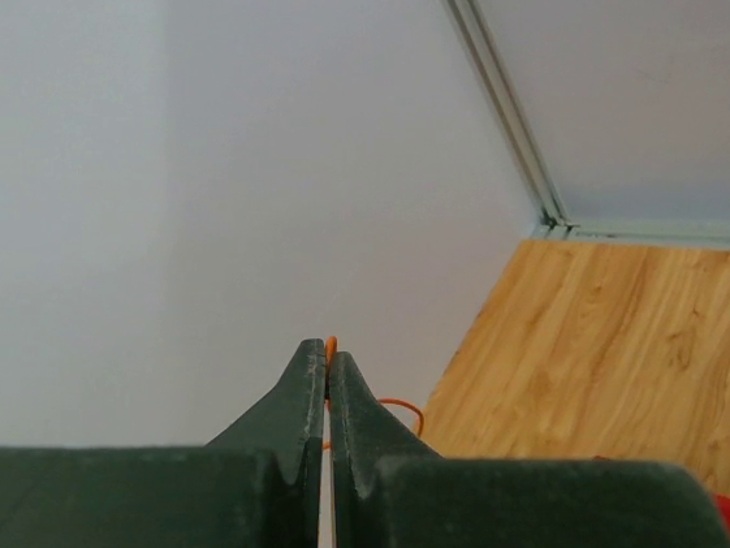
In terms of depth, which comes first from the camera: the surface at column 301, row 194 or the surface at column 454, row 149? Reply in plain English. The nearer to the camera, of the surface at column 301, row 194 and the surface at column 454, row 149, is the surface at column 301, row 194.
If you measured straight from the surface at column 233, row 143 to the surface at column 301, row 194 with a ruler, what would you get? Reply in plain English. The surface at column 233, row 143 and the surface at column 301, row 194 sit about 0.095 meters from each other.
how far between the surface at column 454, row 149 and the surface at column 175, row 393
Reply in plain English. From the surface at column 454, row 149 to the surface at column 175, row 393 it is 0.482 meters.
